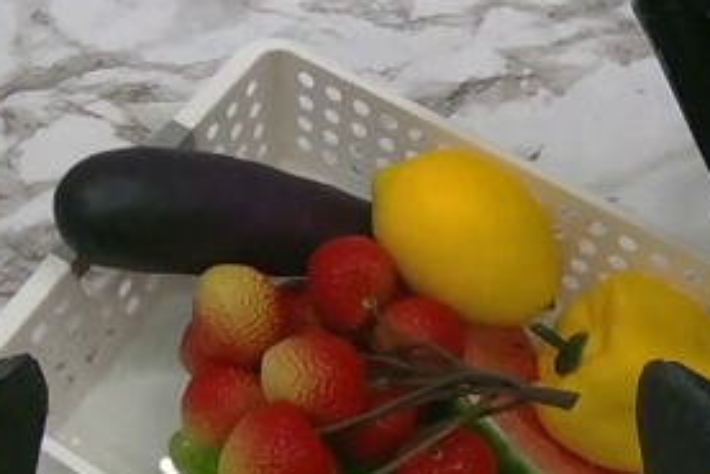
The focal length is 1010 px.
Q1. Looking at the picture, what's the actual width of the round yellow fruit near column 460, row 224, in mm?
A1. I'd estimate 61 mm.

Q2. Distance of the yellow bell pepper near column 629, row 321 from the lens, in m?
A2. Looks like 0.405 m.

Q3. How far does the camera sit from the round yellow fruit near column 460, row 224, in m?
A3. 0.404 m.

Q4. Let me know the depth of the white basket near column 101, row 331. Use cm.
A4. Estimated at 44.1 cm.

